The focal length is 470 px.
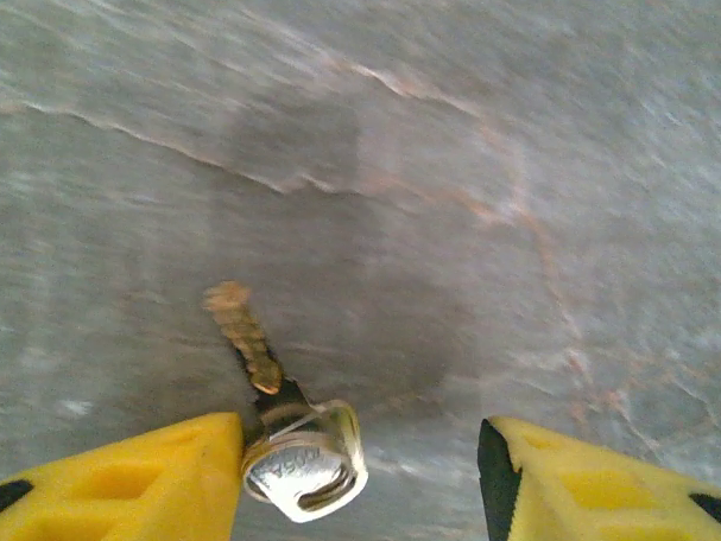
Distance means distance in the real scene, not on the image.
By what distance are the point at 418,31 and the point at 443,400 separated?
73mm

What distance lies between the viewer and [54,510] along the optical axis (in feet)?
0.20

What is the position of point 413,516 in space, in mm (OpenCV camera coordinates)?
(12, 56, 106)

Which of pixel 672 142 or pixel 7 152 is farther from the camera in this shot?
pixel 672 142

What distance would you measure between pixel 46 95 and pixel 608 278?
4.45 inches

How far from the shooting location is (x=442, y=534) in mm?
109

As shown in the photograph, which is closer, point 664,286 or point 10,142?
point 10,142

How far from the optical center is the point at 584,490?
0.235 ft

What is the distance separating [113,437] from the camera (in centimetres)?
9.0

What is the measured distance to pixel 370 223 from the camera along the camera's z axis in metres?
0.09

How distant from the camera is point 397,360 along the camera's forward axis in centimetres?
9.7

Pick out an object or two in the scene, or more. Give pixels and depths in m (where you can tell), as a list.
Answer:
- silver ring (305, 458)
- small brass key (255, 356): 0.091 m

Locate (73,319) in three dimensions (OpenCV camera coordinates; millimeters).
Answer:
(-52, 9, 84)

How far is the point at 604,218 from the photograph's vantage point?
0.10 metres

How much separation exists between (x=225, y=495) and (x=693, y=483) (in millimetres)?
74

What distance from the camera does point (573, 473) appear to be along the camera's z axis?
7.0cm

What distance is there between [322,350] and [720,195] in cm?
9.2
